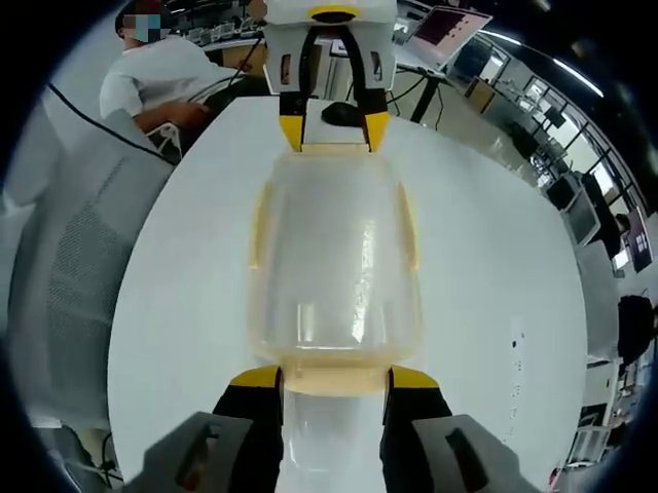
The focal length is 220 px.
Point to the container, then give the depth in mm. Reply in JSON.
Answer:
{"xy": [334, 247], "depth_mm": 201}

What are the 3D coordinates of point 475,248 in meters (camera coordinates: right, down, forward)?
(0.235, -0.025, 0.295)

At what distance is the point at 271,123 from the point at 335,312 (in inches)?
14.41

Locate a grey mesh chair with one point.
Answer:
[61,267]

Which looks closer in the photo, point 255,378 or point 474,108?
point 255,378

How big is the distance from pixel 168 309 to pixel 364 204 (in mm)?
251

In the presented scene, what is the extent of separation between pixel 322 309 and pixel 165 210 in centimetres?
26.7

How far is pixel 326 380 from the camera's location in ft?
0.36

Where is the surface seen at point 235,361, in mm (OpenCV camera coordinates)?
(-96, 99, 188)

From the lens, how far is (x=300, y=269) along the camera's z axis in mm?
193

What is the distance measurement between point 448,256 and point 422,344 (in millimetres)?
133

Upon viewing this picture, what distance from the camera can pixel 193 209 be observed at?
0.808 ft

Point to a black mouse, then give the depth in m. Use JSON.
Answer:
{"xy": [344, 115], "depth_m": 0.348}

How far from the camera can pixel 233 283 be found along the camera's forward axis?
0.22 meters

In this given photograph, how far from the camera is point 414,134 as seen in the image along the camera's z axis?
0.40 metres

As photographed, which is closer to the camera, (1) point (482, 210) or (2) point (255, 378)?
(2) point (255, 378)

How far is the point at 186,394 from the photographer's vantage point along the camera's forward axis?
0.16 metres

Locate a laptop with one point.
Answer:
(457, 31)

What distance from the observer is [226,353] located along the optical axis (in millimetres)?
189

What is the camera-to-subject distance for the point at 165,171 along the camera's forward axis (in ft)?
0.85

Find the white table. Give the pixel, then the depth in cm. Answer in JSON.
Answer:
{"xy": [494, 277], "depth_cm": 27.9}

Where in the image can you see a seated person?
(165, 72)

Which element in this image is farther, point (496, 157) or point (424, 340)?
point (496, 157)
